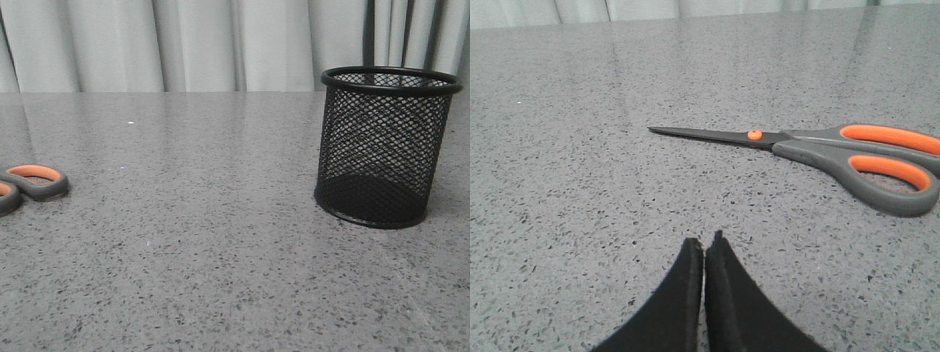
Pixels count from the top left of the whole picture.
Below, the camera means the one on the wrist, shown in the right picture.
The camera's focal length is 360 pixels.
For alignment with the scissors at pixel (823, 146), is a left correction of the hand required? No
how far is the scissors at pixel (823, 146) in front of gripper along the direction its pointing Roughly 120 mm
